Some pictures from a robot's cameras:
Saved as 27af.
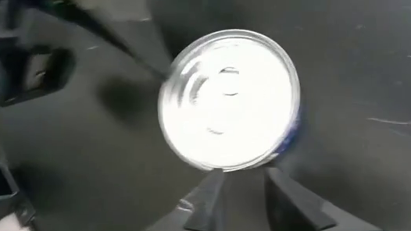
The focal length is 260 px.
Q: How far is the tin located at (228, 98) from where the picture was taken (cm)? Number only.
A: 14.9
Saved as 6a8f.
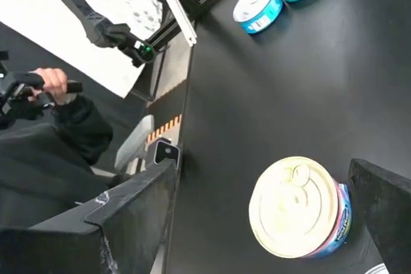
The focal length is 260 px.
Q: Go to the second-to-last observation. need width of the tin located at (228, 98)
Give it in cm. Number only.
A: 8.4
